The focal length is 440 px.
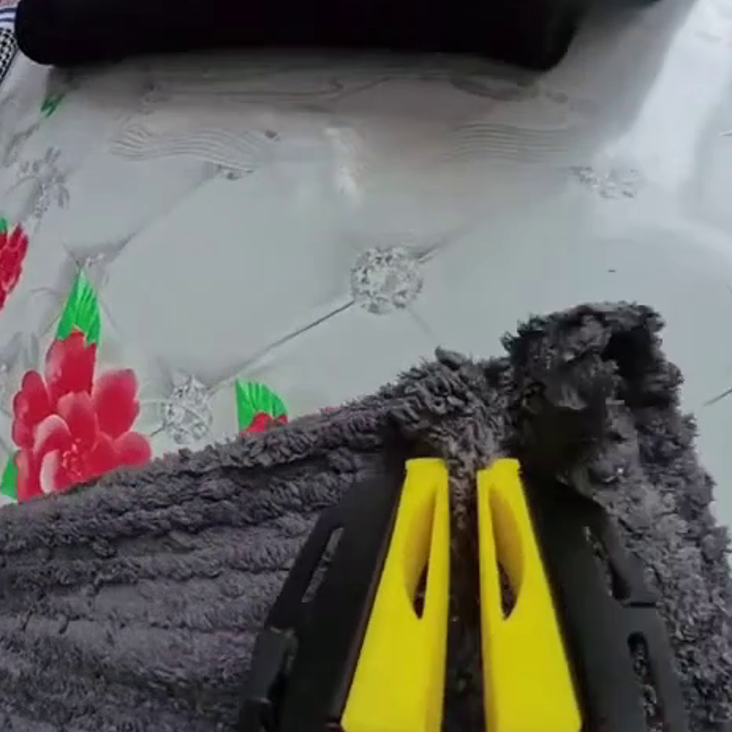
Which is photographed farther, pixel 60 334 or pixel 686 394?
pixel 60 334

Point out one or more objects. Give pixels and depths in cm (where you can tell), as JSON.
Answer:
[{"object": "flowered white bed", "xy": [347, 204], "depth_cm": 21.6}, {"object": "gray scarf", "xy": [157, 584]}]

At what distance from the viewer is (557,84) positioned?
200mm

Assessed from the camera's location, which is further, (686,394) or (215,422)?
(215,422)

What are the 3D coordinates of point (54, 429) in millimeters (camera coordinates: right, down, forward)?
(-200, 29, 250)

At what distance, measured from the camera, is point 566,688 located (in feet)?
0.163

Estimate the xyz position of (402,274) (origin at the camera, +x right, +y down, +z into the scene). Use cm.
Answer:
(1.5, -4.1, 20.1)

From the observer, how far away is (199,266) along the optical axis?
9.21 inches

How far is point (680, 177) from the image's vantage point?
0.574 ft

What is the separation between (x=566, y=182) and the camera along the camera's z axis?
7.44 inches

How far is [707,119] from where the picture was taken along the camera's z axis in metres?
0.176

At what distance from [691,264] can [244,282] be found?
212 millimetres

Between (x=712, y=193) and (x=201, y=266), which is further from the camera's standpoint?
(x=201, y=266)

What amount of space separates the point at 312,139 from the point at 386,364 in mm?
132

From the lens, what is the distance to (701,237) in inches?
6.59

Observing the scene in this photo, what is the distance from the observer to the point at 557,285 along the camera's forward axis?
0.596 feet

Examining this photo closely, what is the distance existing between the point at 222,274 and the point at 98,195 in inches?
5.41

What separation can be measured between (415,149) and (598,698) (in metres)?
0.228
